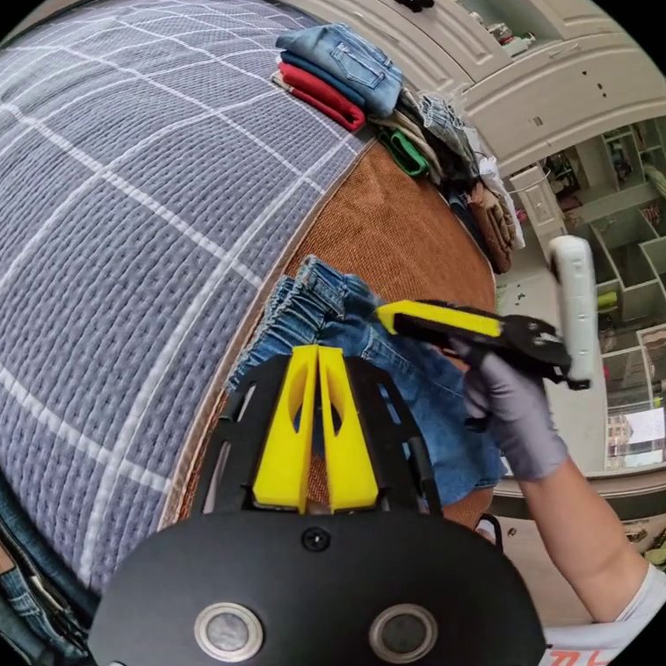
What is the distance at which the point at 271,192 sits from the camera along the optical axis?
342mm

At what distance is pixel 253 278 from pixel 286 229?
10.6cm

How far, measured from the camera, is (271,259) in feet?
1.042

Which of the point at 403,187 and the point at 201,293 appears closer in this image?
the point at 201,293

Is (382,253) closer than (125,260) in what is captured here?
No

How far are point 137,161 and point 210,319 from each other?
0.252 m

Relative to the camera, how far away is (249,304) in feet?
0.918

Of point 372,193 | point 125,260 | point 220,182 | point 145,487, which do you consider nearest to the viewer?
point 145,487

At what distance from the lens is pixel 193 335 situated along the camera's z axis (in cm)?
23.1

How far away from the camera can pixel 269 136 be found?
1.248ft

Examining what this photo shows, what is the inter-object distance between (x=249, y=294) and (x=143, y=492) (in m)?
0.242

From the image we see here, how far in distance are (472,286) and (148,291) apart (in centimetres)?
90.7

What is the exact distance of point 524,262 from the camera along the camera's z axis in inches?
85.69

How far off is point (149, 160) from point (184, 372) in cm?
29.2

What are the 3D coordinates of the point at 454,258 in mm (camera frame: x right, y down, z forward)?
(402, -247, 746)

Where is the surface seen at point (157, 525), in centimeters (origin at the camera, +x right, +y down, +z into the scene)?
(-16.2, 17.8, 14.7)

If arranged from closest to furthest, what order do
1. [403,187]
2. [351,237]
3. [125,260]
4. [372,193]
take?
1. [125,260]
2. [351,237]
3. [372,193]
4. [403,187]

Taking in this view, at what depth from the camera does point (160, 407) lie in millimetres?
192

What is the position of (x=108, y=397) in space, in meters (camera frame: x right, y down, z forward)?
(-0.204, 0.056, 0.162)

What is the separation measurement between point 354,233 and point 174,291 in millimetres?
335

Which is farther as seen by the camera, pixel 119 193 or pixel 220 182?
pixel 220 182

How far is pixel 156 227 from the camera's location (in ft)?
0.735

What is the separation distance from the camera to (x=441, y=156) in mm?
718
